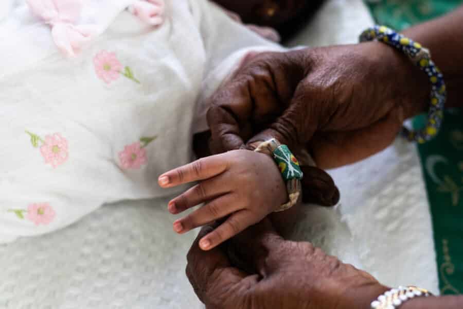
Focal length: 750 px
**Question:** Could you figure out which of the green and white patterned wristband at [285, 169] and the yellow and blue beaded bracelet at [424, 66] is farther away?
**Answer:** yellow and blue beaded bracelet

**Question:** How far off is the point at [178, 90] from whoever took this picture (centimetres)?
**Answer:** 44.0

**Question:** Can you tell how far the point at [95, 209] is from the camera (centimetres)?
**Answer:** 44.9

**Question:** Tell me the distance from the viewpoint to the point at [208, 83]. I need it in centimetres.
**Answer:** 46.5

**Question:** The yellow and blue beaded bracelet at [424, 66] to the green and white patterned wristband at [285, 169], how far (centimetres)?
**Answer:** 13.8

